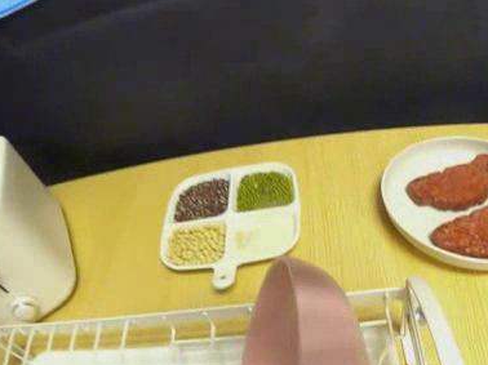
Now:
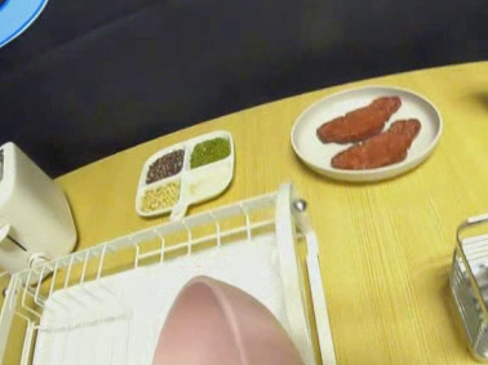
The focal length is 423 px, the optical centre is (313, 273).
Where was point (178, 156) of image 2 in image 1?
[221, 189]
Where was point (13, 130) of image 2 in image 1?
[9, 119]
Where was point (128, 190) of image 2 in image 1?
[149, 224]
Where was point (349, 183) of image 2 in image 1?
[456, 269]
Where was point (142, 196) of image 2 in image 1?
[170, 238]
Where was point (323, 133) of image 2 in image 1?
[416, 192]
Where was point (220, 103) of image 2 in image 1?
[276, 124]
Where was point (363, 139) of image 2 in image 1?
[467, 210]
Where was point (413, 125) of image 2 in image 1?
out of view
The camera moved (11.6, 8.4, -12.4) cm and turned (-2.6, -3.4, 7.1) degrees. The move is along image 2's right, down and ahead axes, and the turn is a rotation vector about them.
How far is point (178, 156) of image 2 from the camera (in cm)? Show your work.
Same point in image 1: (221, 189)
Lens distortion: too large to triangulate
Estimated depth ≈ 62.7 cm
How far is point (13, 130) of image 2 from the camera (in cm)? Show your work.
Same point in image 1: (9, 119)
Lens distortion: too large to triangulate
Estimated depth ≈ 62.5 cm
